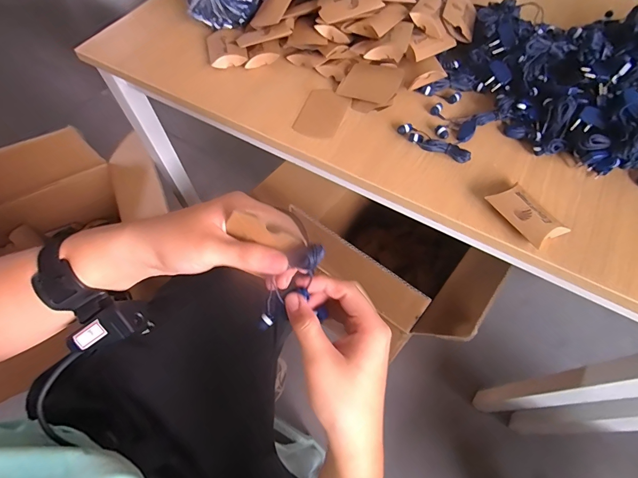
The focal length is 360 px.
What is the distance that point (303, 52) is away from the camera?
0.526 meters

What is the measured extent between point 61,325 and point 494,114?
1.722ft

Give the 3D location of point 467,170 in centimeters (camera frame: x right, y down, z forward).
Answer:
(17.6, -8.1, 42.6)

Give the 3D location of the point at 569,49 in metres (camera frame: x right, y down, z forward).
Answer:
(0.307, -0.232, 0.439)

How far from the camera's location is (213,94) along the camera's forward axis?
1.650 ft

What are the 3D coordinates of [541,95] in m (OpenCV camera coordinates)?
(0.274, -0.177, 0.442)

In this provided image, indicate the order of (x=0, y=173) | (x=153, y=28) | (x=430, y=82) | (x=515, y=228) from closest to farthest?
(x=515, y=228)
(x=430, y=82)
(x=153, y=28)
(x=0, y=173)

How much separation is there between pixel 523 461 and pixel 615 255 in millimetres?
688

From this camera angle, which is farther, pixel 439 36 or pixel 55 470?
pixel 439 36

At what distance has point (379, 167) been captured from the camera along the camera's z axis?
43.2 centimetres

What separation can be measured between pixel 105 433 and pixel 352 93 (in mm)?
514

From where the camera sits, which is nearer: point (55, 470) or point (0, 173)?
point (55, 470)

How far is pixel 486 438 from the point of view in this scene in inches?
34.17

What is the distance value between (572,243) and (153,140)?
2.342 feet

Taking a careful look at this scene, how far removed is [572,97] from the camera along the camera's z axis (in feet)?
1.369

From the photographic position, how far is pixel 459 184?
41.9 centimetres

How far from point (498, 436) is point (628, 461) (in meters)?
0.238

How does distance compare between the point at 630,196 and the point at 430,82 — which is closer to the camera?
the point at 630,196

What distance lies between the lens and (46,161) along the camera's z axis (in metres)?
0.808

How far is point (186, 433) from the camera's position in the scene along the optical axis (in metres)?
0.429

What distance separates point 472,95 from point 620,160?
0.618ft

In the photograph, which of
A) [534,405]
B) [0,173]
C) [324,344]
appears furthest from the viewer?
[0,173]

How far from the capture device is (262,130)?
462 millimetres
